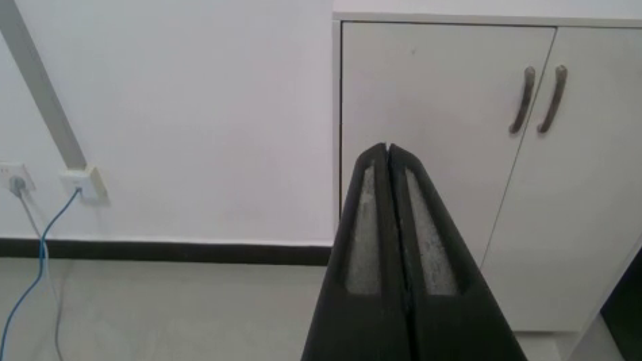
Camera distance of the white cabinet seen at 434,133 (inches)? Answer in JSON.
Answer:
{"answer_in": 22.2}
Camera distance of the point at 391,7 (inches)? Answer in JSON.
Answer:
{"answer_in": 18.5}
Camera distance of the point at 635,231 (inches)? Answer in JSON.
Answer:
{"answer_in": 26.1}
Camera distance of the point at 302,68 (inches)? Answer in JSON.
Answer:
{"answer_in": 32.3}
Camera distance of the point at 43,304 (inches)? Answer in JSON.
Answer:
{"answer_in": 43.9}
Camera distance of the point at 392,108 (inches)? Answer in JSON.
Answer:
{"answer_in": 21.3}
